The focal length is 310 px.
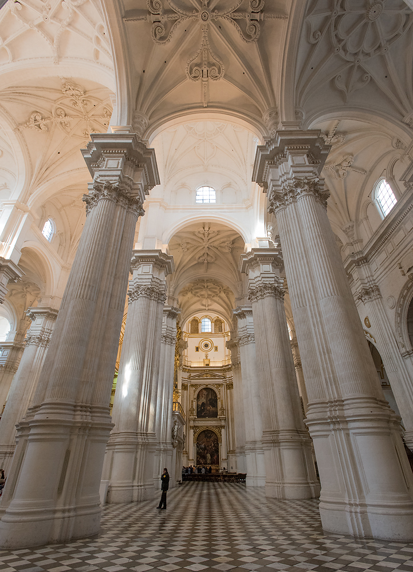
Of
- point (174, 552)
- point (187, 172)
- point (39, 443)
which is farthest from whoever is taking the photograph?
point (187, 172)

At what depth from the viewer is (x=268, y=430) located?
11.0m

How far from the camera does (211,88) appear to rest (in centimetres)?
1152

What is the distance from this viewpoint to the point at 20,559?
12.9 ft

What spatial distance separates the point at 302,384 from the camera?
25.1m

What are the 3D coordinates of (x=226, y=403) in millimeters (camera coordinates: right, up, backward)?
(2186, -12835, -34250)

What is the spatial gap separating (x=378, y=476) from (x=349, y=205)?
15.5 m

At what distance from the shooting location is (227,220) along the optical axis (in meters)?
17.6

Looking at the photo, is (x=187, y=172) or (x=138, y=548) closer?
(x=138, y=548)

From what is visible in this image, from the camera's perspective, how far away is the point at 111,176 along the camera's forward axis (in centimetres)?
866

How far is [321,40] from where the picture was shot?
1041 centimetres

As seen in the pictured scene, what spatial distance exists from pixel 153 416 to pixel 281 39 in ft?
46.8

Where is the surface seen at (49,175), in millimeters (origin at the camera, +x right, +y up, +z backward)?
(-8252, 5798, -16516)

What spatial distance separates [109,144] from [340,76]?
8.52 meters

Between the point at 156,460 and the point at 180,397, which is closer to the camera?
the point at 156,460

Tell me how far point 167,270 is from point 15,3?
11.6 metres

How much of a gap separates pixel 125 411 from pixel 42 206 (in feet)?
42.8

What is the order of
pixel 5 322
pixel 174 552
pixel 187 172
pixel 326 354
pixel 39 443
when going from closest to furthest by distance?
pixel 174 552 < pixel 39 443 < pixel 326 354 < pixel 187 172 < pixel 5 322

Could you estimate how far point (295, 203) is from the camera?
8328 mm

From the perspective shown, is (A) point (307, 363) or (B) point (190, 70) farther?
(B) point (190, 70)

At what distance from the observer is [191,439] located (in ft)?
107

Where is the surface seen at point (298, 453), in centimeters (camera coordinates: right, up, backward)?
(298, -544, -1016)

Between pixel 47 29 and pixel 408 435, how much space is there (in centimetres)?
2117
